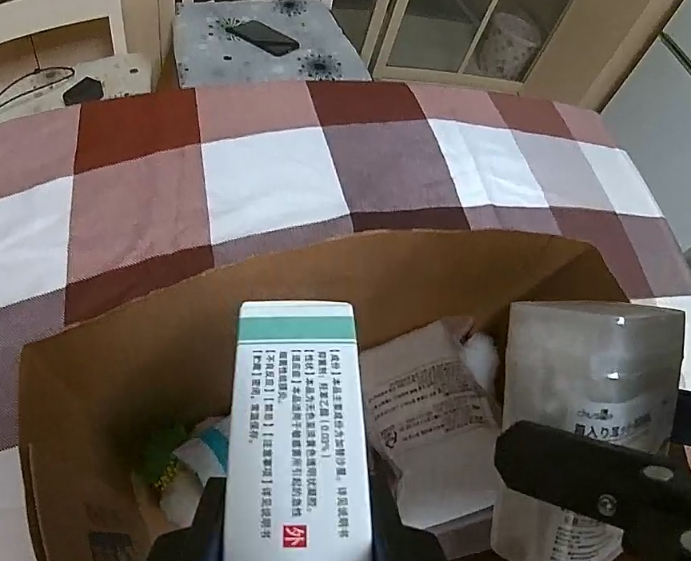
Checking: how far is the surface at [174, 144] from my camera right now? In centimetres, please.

38.4 cm.

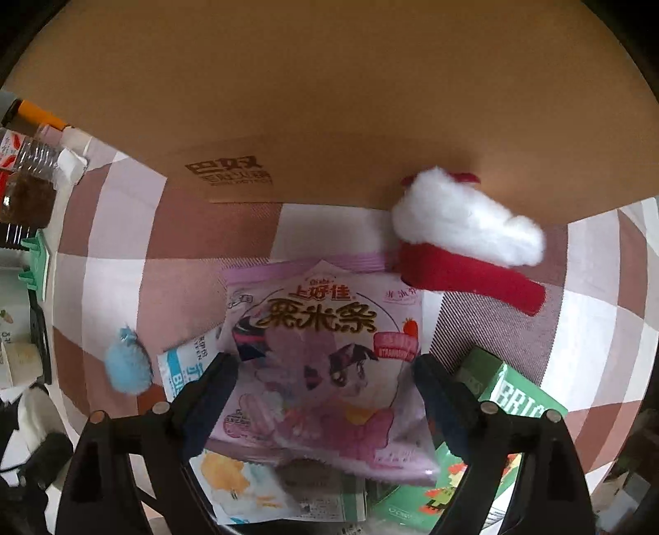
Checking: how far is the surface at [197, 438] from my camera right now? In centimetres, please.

6.3 cm.

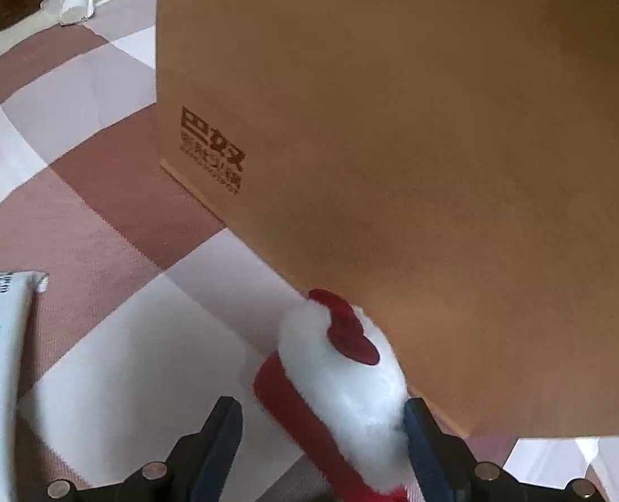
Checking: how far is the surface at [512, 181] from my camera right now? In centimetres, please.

6.9 cm.

